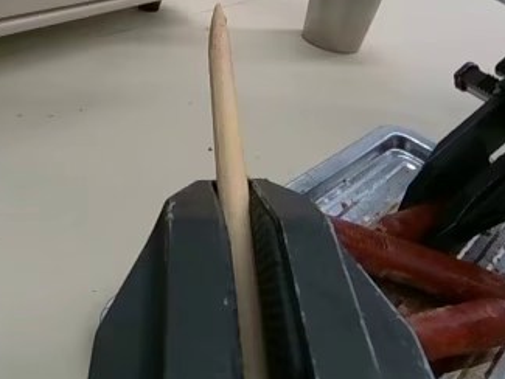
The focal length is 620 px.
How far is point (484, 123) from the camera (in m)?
0.27
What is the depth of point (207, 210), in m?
0.08
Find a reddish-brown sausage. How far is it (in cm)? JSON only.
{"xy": [397, 261], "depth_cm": 24.7}
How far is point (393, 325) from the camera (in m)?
0.07
